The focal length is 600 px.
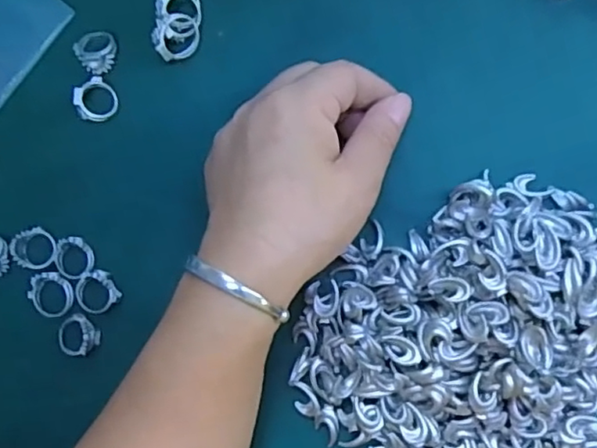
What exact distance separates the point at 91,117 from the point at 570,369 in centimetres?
26.6

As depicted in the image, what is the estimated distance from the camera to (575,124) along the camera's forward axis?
302 mm

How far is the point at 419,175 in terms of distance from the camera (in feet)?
1.005

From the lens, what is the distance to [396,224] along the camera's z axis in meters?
0.302

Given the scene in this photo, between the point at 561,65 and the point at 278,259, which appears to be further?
the point at 561,65

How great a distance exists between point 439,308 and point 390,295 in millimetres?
24

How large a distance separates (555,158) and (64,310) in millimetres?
259

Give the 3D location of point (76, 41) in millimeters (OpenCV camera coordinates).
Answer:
(-117, -93, 328)

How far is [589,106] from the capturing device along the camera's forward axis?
303mm

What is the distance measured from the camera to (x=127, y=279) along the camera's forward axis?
0.314m

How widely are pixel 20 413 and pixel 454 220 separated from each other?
0.810 feet

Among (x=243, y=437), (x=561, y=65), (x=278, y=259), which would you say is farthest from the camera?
(x=561, y=65)

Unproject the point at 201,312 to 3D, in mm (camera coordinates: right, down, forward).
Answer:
(-40, 37, 242)

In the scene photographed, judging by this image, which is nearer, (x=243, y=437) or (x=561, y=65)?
(x=243, y=437)

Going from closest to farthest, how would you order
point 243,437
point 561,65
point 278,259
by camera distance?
point 278,259 < point 243,437 < point 561,65

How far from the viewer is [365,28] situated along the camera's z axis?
319mm

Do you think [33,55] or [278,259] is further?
[33,55]

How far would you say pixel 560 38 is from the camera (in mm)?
308

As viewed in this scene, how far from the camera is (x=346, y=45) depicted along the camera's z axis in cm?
31.9

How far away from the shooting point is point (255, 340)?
0.251 m

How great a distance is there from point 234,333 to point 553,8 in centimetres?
22.0

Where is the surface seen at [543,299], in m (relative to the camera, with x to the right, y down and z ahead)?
(0.105, 0.033, 0.259)

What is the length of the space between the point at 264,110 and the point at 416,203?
0.094 metres
